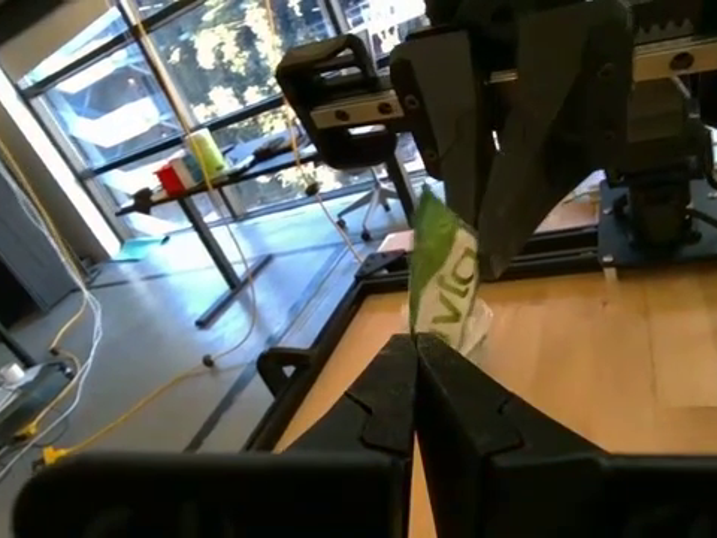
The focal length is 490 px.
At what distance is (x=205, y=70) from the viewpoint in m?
3.461

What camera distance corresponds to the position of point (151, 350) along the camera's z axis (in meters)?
2.780

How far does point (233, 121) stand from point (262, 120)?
0.743ft

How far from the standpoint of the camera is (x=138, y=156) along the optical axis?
13.255ft

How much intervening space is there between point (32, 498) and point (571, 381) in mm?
438

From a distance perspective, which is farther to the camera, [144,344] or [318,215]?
[318,215]

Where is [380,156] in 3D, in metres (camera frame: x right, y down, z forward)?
(0.010, -0.052, 0.224)

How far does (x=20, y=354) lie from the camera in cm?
281.9

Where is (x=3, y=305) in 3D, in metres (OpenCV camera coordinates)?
(-2.702, 0.279, 3.711)

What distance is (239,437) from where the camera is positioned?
1.853 m

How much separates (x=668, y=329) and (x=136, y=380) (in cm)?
263.1

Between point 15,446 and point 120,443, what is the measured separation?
0.748 m

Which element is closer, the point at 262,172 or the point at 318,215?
the point at 262,172

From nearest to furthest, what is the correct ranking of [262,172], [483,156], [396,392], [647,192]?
[396,392] → [483,156] → [647,192] → [262,172]

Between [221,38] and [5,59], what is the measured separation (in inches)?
75.48

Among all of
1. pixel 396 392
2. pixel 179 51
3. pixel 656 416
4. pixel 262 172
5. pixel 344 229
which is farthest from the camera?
pixel 179 51

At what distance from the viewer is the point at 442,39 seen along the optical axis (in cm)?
17.0

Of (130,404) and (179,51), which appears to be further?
(179,51)

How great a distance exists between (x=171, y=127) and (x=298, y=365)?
12.427 ft

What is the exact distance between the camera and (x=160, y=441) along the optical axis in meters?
2.014

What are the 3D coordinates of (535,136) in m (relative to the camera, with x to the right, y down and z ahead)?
(0.056, -0.042, 0.150)

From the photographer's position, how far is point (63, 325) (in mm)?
3573

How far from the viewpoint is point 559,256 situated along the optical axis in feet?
1.788
